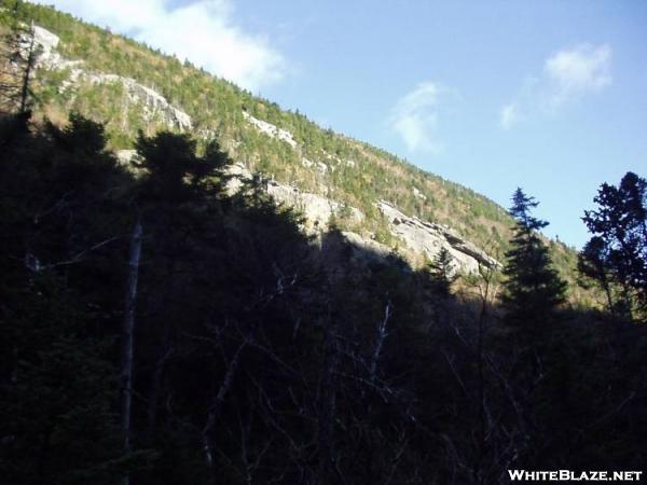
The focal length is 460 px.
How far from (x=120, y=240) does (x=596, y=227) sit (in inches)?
855

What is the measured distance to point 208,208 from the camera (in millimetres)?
17625

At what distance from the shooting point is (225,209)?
772 inches

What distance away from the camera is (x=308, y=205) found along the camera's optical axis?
61.6 m

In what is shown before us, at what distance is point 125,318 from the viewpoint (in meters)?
10.9

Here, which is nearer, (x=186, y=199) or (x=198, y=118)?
(x=186, y=199)

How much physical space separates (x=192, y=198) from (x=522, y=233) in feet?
56.5

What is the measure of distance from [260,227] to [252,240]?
1409 millimetres

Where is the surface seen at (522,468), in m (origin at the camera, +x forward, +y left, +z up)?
(2.59, -1.12, -1.27)

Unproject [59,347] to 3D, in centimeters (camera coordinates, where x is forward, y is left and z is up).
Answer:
(625, 357, -143)

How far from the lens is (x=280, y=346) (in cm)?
1366

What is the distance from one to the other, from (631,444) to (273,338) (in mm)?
9052

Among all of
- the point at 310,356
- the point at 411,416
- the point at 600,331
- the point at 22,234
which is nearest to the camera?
the point at 411,416

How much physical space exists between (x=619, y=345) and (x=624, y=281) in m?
4.62

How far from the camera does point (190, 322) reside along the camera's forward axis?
14.3 metres

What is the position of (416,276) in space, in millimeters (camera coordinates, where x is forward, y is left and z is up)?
(38812, -7858, -2862)

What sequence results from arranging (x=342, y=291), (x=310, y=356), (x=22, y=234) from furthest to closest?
1. (x=342, y=291)
2. (x=310, y=356)
3. (x=22, y=234)

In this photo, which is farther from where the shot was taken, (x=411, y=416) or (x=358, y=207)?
(x=358, y=207)

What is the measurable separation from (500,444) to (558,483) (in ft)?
6.85

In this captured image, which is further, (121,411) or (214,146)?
(214,146)

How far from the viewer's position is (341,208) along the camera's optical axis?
2498 inches

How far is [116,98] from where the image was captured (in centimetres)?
5419

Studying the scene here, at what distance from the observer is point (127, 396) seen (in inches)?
400
